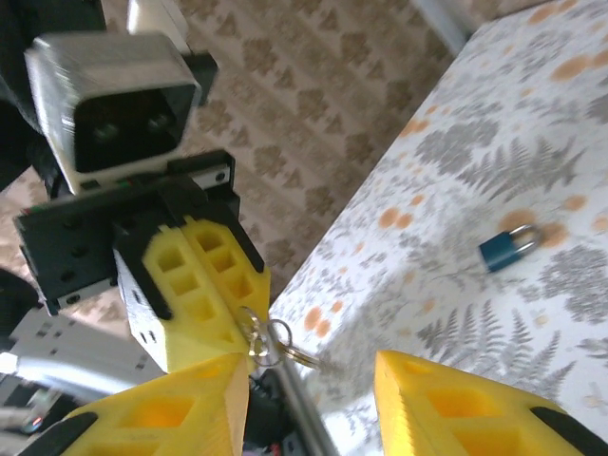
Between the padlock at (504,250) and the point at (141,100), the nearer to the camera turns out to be the point at (141,100).
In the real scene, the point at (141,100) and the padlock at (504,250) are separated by 37.3 cm, point to point.
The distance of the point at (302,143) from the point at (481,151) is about 35.5 cm.
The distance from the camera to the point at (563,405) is 28.0 cm.
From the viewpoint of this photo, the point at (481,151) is 51.5 cm away.
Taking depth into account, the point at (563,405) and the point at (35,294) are 52.2 cm apart.
